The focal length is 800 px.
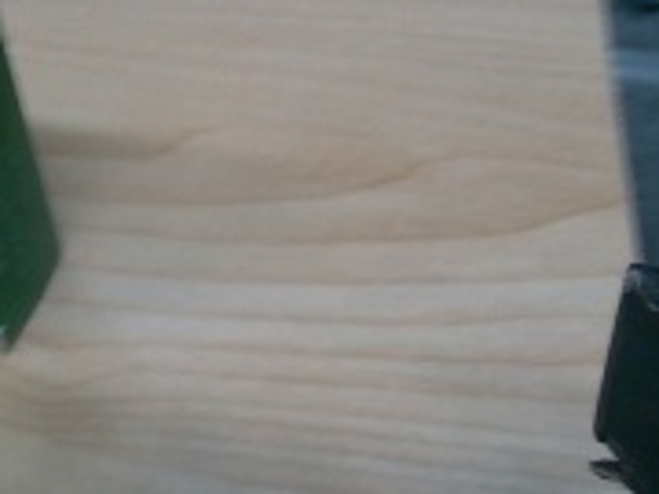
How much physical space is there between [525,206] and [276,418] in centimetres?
7.2

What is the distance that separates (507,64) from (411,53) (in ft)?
0.075

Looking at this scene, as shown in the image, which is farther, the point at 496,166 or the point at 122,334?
the point at 496,166

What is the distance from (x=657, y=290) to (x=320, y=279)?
76 millimetres

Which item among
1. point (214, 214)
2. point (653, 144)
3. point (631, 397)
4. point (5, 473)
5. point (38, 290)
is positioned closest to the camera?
point (631, 397)

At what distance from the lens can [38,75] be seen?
197 millimetres

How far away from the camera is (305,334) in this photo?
14.7 centimetres

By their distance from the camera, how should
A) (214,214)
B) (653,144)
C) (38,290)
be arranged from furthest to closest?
(653,144) > (214,214) > (38,290)

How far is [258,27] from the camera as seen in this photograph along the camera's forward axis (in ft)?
0.703

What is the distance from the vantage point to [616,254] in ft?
0.541

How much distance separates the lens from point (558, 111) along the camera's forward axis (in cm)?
19.4

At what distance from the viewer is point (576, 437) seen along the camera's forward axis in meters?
0.137

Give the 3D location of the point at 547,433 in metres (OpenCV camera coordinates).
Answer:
(0.035, 0.031, 0.137)

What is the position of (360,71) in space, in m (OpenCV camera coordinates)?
(0.007, -0.043, 0.203)

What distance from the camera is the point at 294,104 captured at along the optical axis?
0.193 meters

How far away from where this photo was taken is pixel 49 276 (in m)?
0.147

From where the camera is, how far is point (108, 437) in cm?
12.9

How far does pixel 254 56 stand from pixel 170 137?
37 mm

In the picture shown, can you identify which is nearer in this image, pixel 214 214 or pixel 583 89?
pixel 214 214

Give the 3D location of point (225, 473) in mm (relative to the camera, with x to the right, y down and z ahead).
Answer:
(-17, 37, 127)

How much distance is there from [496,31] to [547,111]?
0.110ft

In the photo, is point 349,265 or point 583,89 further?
point 583,89

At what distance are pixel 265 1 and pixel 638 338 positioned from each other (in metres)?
0.162
